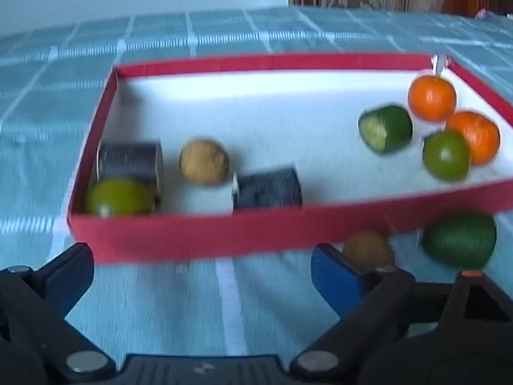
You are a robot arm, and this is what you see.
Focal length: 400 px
Can you tell how far the brown round fruit at pixel (204, 162) is from the camera? Answer in a sentence.
Answer: The camera is 21.9 cm from the brown round fruit at pixel (204, 162).
Depth reading at the green round fruit at pixel (445, 150)? Answer in a sentence.
Answer: I'd say 21.6 cm.
Can you estimate how wide the brown round fruit at pixel (204, 162) actually is? Tell me briefly.
Answer: 2.8 cm wide.
